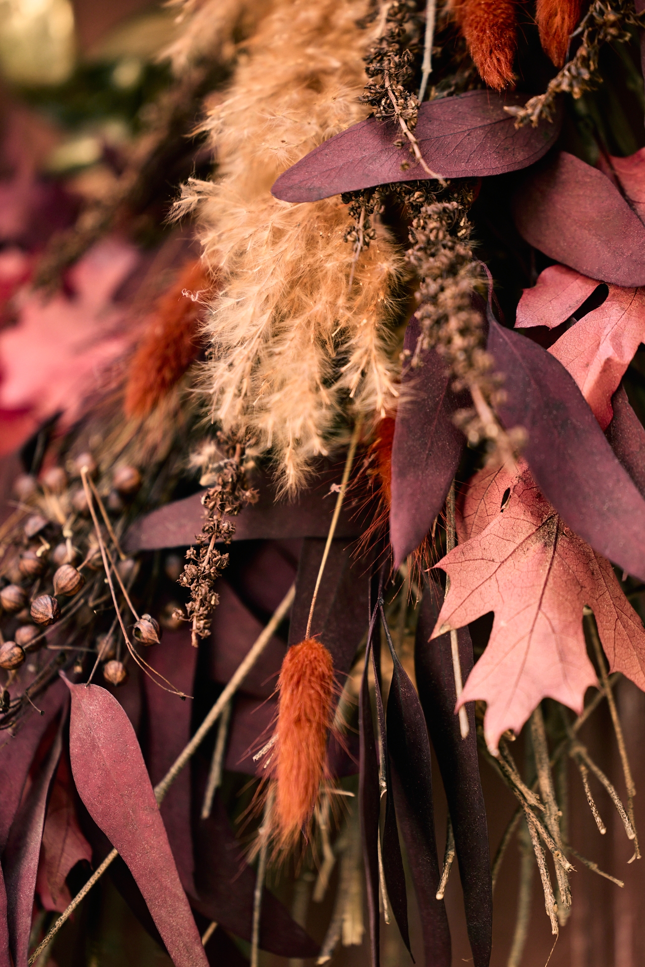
(1) How much distance lies between the dark purple leaf underside @ column 392, row 831 and the burgundy leaf @ column 439, row 140, point to point?
Solution: roughly 15.1 centimeters
(2) Measure the burgundy leaf @ column 439, row 140 for me, longest side.
Solution: roughly 6.6 centimeters
